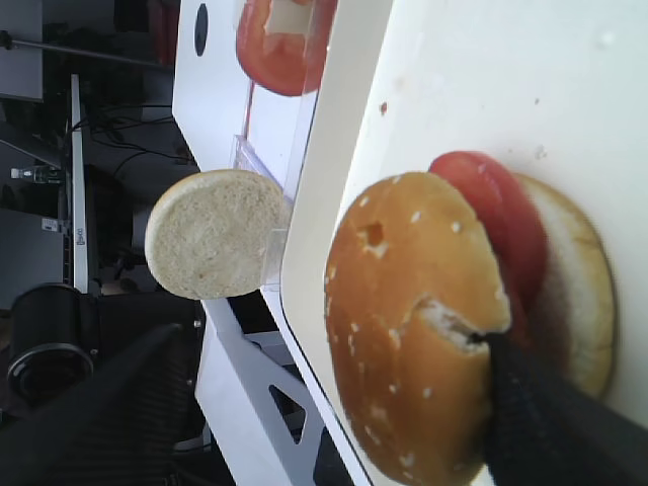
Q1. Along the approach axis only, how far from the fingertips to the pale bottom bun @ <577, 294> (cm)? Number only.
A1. 1.8

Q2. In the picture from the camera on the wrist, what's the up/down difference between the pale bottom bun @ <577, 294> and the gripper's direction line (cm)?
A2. up: 0.9

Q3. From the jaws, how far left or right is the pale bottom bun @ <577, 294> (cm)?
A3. right: 6.7

